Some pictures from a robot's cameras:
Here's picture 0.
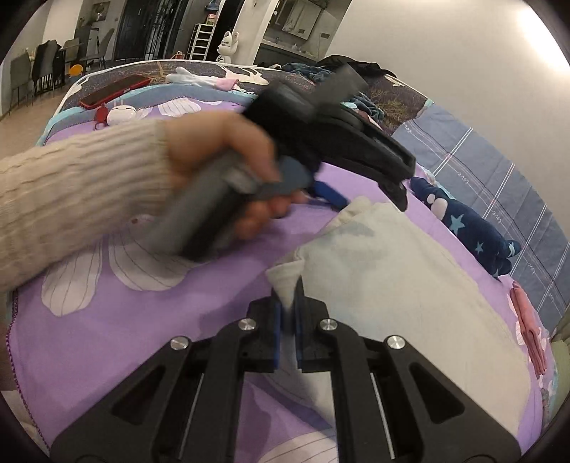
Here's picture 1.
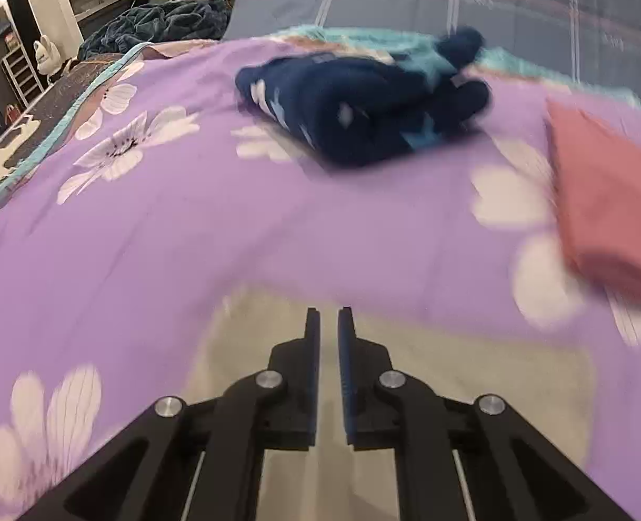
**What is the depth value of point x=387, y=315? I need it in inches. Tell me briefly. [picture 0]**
Its depth is about 6.2 inches.

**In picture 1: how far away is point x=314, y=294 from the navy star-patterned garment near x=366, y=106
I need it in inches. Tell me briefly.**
Looks like 6.1 inches.

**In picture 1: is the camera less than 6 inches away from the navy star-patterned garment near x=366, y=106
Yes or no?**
No

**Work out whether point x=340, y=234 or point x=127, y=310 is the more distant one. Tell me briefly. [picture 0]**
Point x=340, y=234 is further away.

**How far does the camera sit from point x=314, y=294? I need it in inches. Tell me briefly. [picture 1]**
I'd say 7.8 inches.

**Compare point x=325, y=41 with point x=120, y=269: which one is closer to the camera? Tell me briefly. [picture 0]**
Point x=120, y=269 is nearer.

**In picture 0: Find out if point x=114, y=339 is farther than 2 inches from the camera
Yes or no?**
Yes

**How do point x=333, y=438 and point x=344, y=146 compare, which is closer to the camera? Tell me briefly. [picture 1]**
It's point x=333, y=438.

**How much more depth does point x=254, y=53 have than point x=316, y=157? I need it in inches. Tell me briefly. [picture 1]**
It's 9.5 inches farther away.

